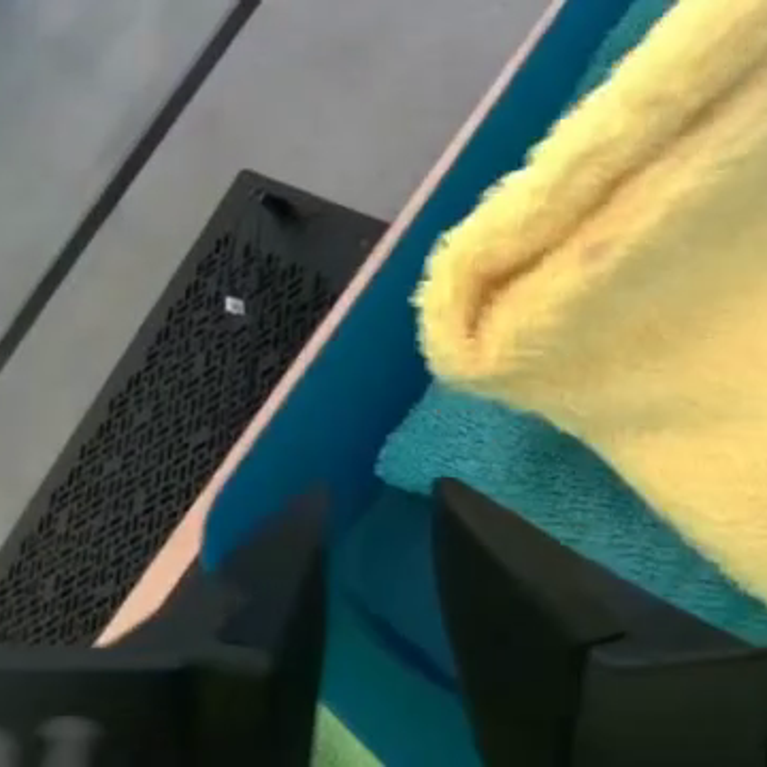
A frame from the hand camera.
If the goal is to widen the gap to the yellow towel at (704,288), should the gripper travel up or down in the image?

Down

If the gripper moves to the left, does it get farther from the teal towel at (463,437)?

Yep

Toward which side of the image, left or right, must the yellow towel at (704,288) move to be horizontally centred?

Left

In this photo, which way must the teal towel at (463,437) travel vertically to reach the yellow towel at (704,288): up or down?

Up

